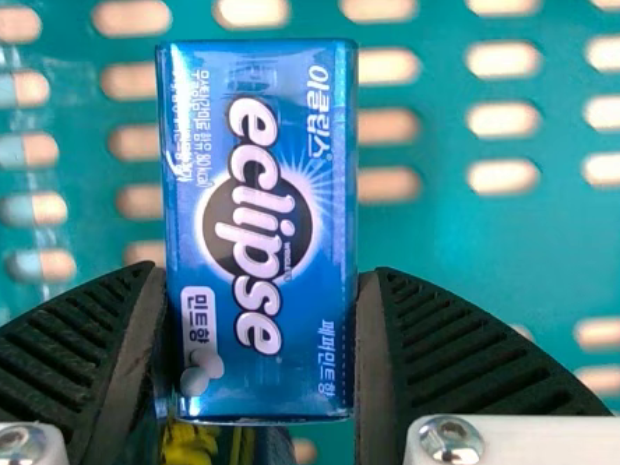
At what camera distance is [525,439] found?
0.067 metres

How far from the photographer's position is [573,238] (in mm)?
179

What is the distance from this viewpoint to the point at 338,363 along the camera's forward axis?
0.113m

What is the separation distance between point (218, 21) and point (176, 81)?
0.063m

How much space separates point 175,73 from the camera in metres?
0.103

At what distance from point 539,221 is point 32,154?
0.160 metres

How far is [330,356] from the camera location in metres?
0.112

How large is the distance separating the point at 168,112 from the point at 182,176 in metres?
0.013

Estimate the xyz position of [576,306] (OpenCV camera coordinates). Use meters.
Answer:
(0.090, 0.025, 0.185)

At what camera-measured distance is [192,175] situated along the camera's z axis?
0.349 ft

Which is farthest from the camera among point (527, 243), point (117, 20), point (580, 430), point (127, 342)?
point (527, 243)

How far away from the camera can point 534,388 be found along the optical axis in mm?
83

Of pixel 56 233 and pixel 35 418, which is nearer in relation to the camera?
pixel 35 418

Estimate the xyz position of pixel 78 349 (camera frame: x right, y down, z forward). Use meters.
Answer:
(-0.039, 0.020, 0.092)

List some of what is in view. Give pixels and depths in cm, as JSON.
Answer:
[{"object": "blue box", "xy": [259, 205], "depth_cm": 10.7}]

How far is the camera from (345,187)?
0.108m

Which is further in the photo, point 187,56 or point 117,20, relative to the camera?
point 117,20

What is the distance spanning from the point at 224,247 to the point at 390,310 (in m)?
0.035
